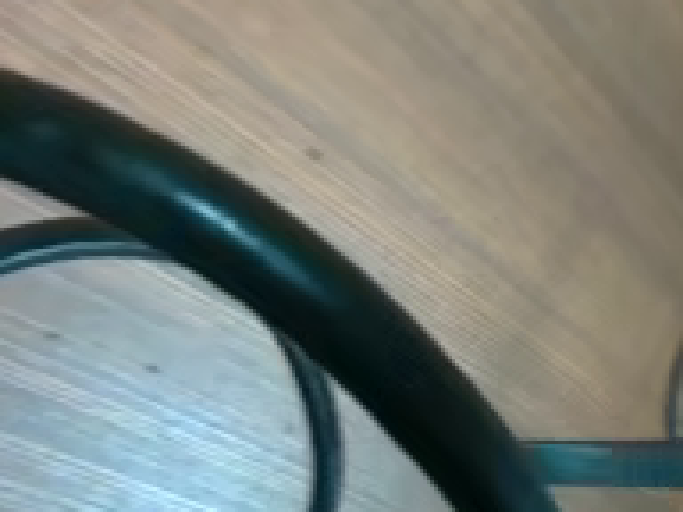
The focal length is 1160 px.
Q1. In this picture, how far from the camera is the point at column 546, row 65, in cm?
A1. ~50.2 cm

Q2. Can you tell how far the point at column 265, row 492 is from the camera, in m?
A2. ~0.435 m

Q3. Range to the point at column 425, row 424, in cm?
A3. ~7.5 cm

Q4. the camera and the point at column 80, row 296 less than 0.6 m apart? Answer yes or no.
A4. Yes

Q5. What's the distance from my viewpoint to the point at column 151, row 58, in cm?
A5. ~38.2 cm

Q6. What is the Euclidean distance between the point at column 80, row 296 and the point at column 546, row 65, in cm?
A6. ~22.9 cm

